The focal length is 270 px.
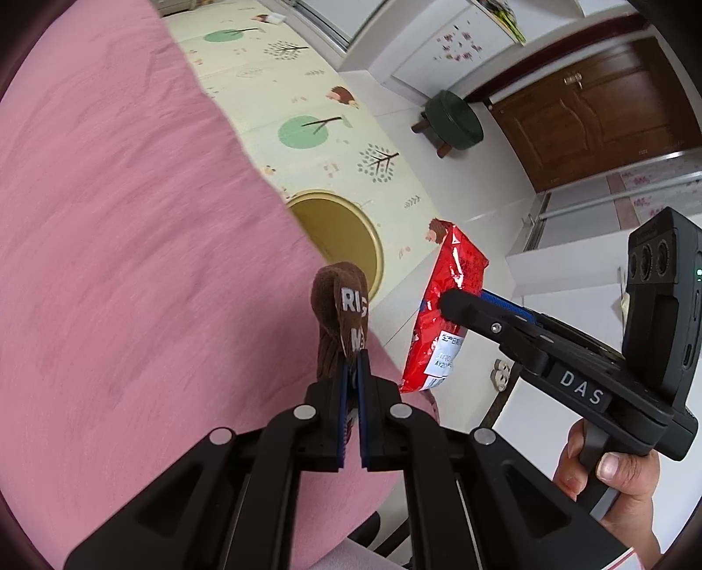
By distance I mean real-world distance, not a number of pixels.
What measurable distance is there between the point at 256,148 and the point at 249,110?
0.621 ft

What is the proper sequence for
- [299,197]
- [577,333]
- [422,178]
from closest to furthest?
1. [577,333]
2. [299,197]
3. [422,178]

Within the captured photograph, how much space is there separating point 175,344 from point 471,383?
1.301 metres

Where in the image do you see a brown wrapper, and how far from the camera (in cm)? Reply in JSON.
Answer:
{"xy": [339, 307], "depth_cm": 11.4}

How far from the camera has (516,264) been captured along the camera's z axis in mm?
1424

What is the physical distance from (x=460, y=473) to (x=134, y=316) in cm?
26.2

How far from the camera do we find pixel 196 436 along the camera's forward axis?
19.6 centimetres

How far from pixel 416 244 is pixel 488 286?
56.0 centimetres

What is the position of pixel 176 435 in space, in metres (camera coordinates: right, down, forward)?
(-0.164, 0.132, 0.186)

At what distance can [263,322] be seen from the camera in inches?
9.66

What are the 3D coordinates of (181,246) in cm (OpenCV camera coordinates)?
(-16.0, -4.4, 21.5)

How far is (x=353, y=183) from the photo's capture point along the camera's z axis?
3.118 feet

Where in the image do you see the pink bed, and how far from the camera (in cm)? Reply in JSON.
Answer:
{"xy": [131, 263], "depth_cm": 18.7}

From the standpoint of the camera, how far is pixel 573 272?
1.117 metres

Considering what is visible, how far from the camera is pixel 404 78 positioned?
3.470 ft

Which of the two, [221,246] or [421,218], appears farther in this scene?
[421,218]

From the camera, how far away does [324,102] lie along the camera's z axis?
93.1 cm

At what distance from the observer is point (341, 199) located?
1.976 feet

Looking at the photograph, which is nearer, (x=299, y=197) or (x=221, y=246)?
(x=221, y=246)

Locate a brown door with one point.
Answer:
[592,114]
